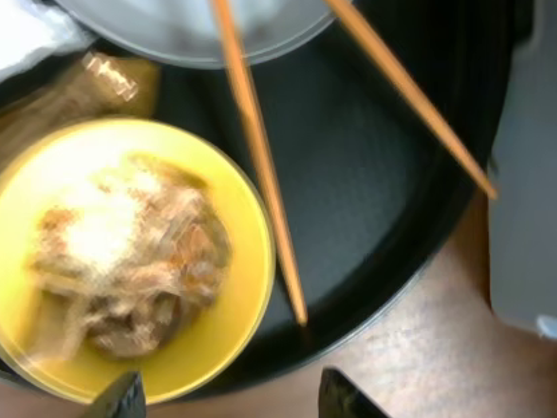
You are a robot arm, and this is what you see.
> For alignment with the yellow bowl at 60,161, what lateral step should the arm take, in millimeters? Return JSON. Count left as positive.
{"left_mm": 72}
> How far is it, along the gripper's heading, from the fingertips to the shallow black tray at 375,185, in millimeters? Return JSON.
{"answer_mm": 168}
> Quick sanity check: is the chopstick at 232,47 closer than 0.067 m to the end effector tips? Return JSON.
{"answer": false}
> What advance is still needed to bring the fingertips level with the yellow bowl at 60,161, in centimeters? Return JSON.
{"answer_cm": 10.4}
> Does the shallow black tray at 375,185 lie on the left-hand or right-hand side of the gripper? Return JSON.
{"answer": "right"}
